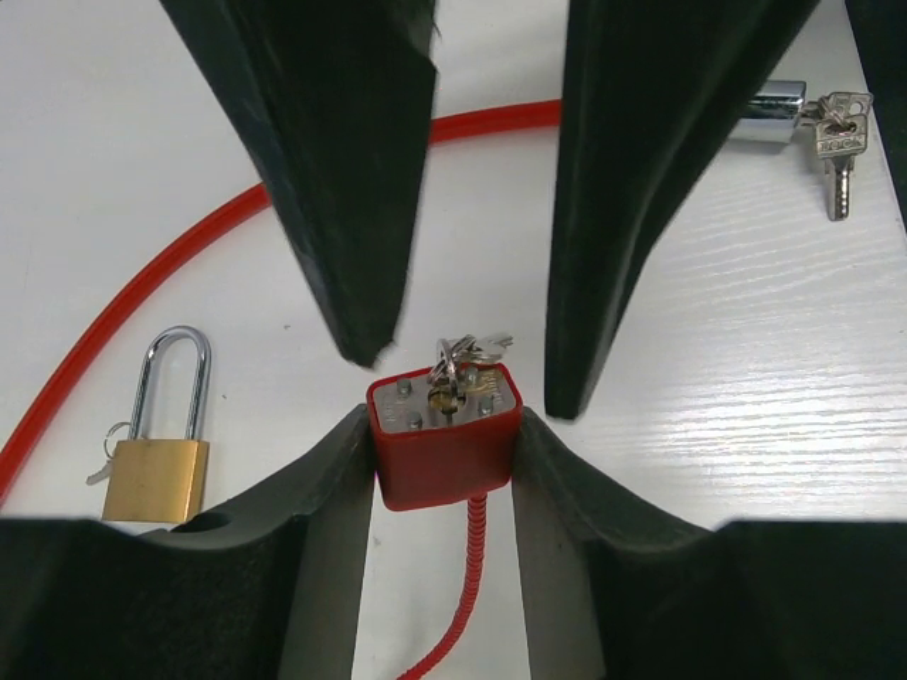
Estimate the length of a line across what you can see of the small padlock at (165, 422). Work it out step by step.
Actual size ≈ 11.3 cm
Opposite edges: (150, 520), (180, 327)
Size in pixels = sqrt((180 - 150)^2 + (520 - 327)^2) = 195 px
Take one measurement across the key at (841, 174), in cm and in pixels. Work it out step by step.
Actual size ≈ 3.7 cm
Opposite edges: (841, 125), (841, 218)
Size in pixels = 218 - 125 = 93 px
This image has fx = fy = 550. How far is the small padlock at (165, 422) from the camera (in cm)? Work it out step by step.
Distance from the camera = focal length * actual size / size in pixels = 550 * 11.3 / 195 = 31.9 cm
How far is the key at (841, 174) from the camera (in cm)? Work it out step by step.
Distance from the camera = focal length * actual size / size in pixels = 550 * 3.7 / 93 = 21.9 cm
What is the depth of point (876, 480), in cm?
20.3
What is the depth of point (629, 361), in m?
0.24
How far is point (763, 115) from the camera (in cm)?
22.8
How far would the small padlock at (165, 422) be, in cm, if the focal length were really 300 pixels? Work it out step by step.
Distance from the camera = focal length * actual size / size in pixels = 300 * 11.3 / 195 = 17.4 cm
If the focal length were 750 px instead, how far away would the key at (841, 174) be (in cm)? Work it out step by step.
Distance from the camera = focal length * actual size / size in pixels = 750 * 3.7 / 93 = 29.8 cm
